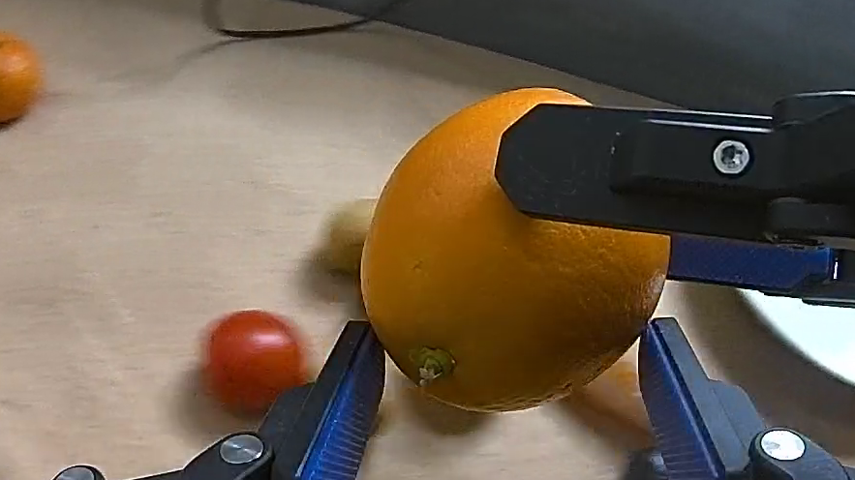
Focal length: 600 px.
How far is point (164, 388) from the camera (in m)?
0.150
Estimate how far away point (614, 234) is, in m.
0.101
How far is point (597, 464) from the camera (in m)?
0.189
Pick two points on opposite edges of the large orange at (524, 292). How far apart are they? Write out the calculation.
True size ≈ 5.5 cm
Endpoints: (428, 133), (581, 385)
Size in the image = sqrt((581 - 428)^2 + (385 - 133)^2) = 295 px
